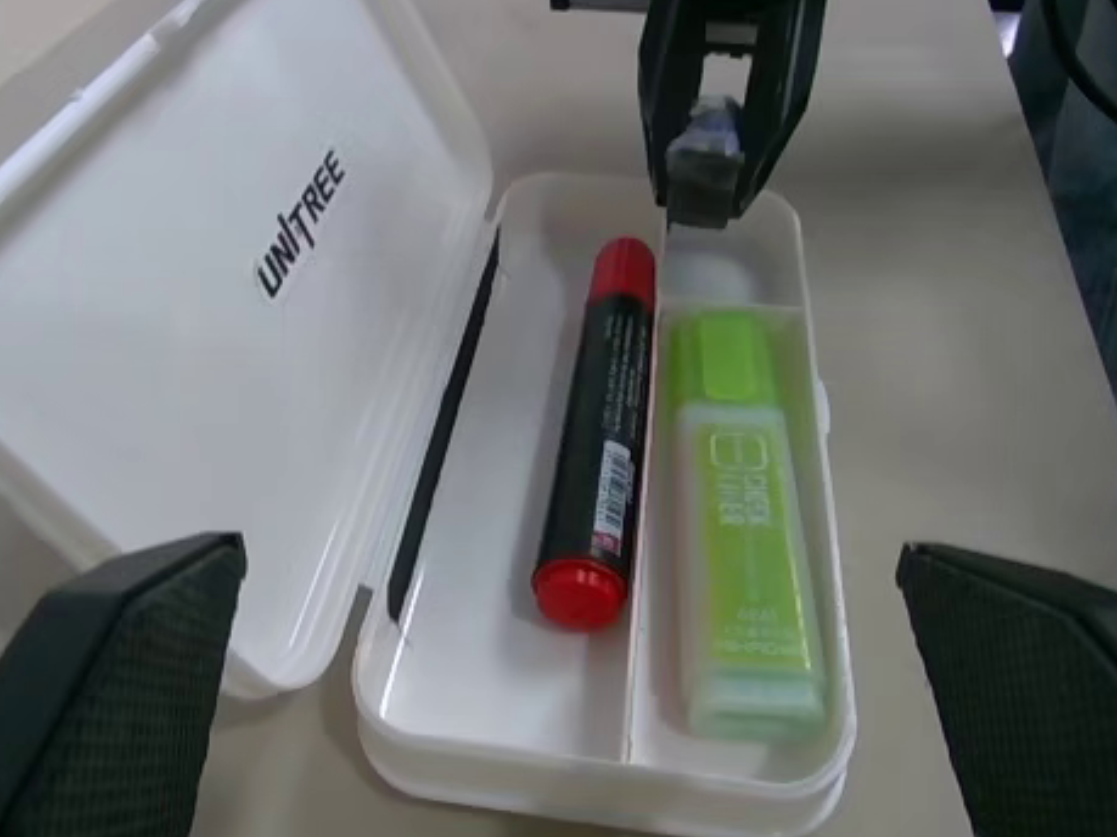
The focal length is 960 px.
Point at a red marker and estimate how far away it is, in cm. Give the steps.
Position in the image: (595, 434)
Edges: (562, 426), (643, 442)
Size in the image = sqrt((643 - 562)^2 + (442 - 426)^2) = 83 px
True size ≈ 1.8 cm
Depth = focal length * true size / size in the image = 960 * 1.8 / 83 = 20.8 cm
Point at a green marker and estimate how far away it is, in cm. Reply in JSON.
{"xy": [743, 504], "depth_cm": 20.0}
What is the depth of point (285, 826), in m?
0.168
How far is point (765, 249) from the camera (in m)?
0.282
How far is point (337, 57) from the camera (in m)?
0.224
